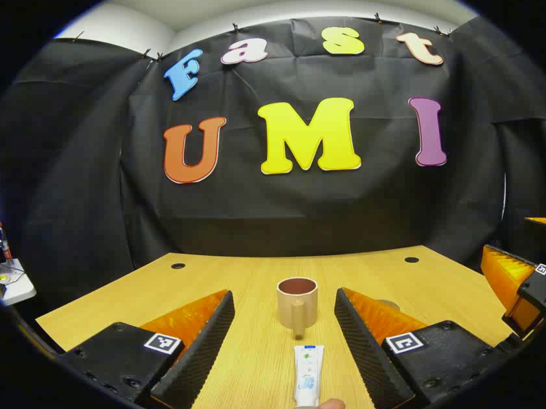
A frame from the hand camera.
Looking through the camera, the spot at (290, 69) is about 66.9 centimeters away.
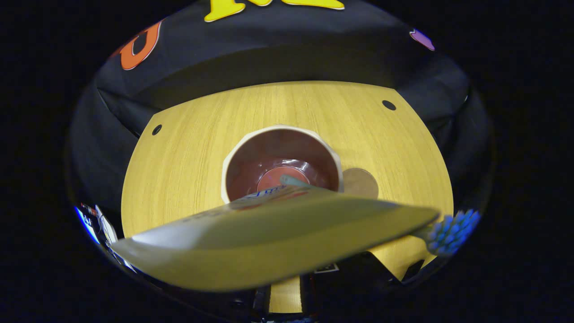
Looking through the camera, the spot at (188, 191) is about 18.5 centimeters away.
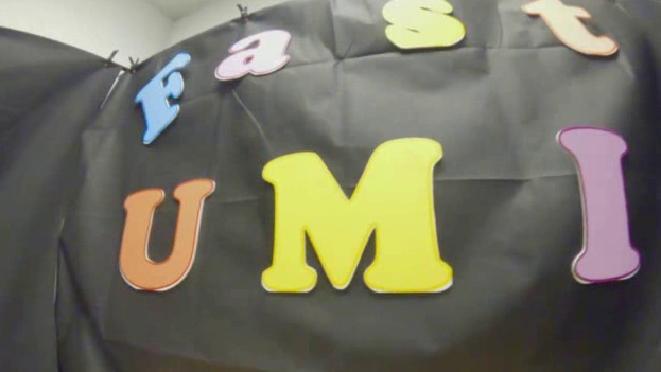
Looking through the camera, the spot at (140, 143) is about 98.3 centimeters away.
